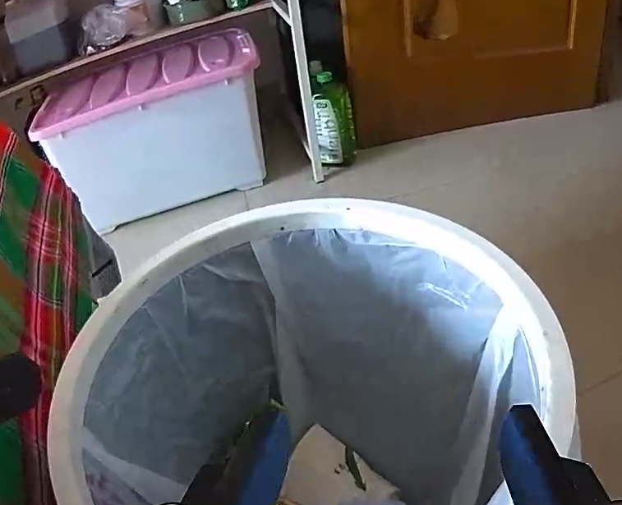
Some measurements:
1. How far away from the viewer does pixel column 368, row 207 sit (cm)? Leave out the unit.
29.1
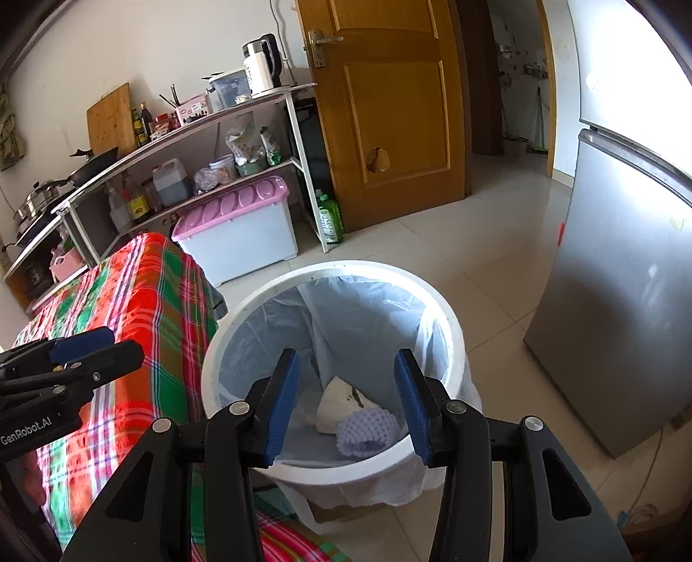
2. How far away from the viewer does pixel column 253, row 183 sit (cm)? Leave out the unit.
120.3
